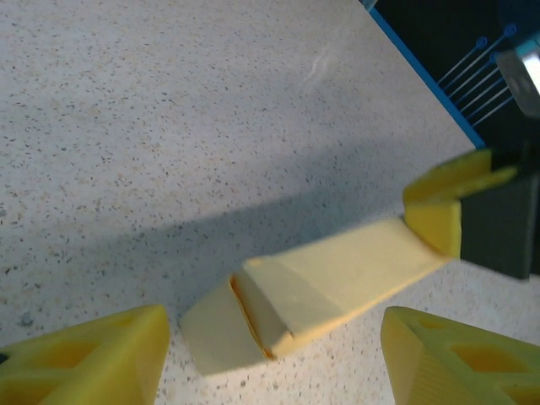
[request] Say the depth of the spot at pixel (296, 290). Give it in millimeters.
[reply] It's 144 millimeters away.
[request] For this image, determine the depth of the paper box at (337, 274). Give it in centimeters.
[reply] It's about 16 centimeters away.
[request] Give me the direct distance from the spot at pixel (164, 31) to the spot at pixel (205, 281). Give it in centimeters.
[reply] Estimated: 29 centimeters.
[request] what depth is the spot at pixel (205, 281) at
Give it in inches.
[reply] That's 10 inches.
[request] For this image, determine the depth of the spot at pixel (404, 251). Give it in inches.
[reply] 7 inches or so.
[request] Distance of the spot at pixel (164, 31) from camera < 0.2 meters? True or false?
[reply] false
